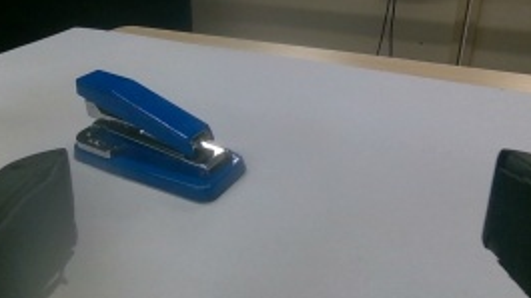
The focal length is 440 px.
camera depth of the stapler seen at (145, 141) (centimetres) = 30.4
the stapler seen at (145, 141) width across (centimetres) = 5.7
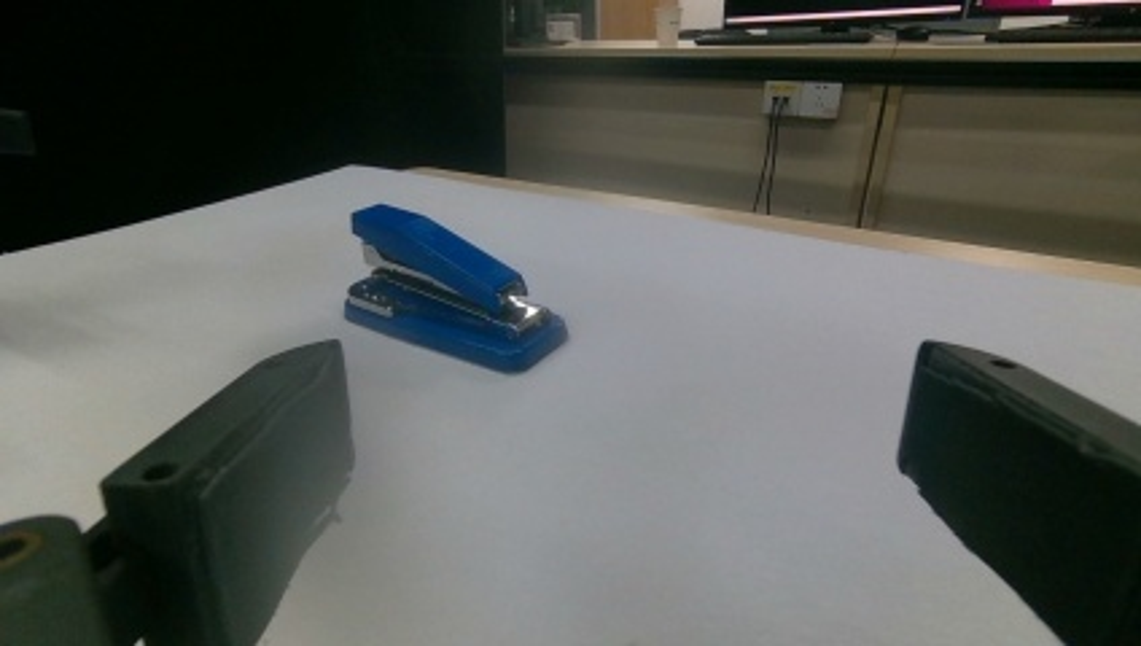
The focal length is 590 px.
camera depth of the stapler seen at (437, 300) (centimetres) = 31.4
